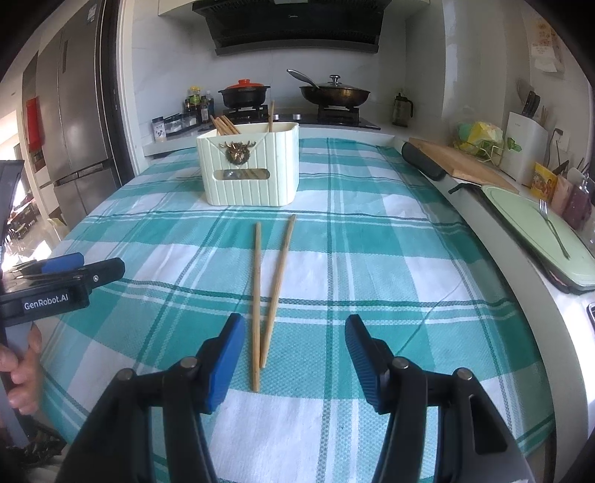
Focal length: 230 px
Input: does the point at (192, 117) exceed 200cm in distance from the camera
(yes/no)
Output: no
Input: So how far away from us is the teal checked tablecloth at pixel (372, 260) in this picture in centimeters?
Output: 26.6cm
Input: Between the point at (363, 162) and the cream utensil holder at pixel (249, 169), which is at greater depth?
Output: the point at (363, 162)
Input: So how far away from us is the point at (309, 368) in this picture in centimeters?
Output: 16.9cm
